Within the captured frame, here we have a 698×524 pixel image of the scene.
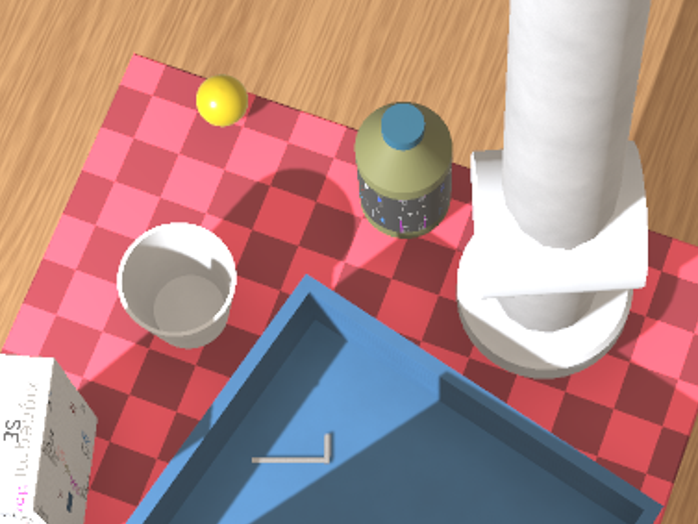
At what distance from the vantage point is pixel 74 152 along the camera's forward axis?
2.44 m

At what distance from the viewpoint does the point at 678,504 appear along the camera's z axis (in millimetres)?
2278

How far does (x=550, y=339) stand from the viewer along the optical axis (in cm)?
143.5

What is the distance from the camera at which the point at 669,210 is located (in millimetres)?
2386

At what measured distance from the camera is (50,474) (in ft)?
4.32

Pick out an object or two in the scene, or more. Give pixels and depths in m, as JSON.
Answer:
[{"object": "bottle", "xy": [404, 169], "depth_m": 1.389}, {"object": "ball", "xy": [223, 100], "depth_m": 1.498}, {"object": "cup", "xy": [178, 284], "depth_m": 1.492}]

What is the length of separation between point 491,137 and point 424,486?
40.95 inches

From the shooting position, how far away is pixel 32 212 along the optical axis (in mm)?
2417

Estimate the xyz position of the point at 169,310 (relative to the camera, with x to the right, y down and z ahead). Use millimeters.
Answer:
(-134, 36, 1486)

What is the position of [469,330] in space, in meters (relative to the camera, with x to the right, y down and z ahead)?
(0.088, 0.050, 1.453)

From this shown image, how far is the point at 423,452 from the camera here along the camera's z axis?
1.45m

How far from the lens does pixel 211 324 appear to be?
1.41 metres
